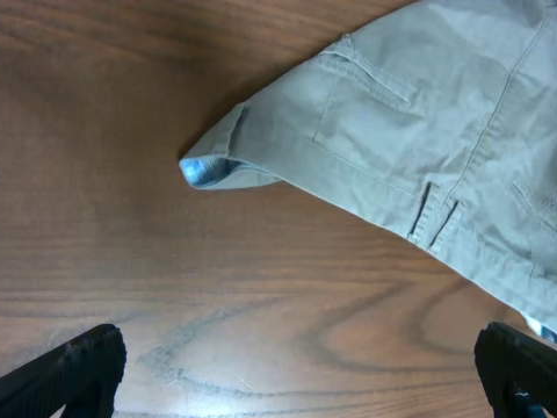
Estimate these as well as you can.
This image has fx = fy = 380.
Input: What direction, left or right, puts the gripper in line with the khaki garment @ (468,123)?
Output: Right.
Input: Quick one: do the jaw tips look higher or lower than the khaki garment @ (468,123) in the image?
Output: Lower.
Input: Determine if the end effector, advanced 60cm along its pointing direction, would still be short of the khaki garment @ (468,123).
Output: No.
